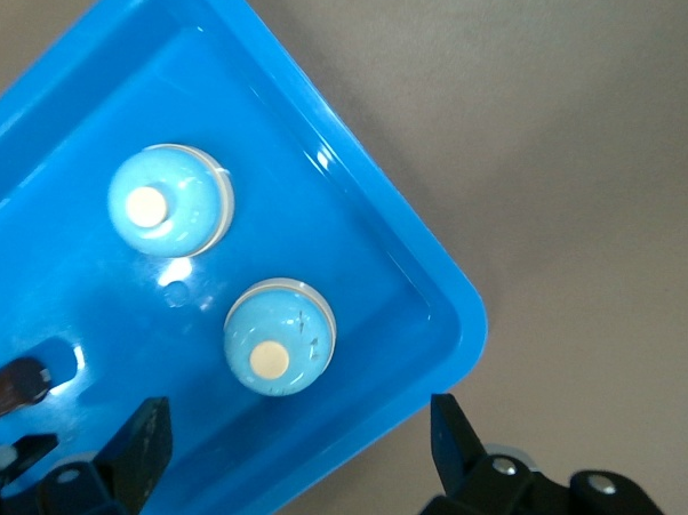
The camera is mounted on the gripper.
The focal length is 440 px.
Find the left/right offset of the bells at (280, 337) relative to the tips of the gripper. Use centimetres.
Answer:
Approximately 1.4 cm to the left.
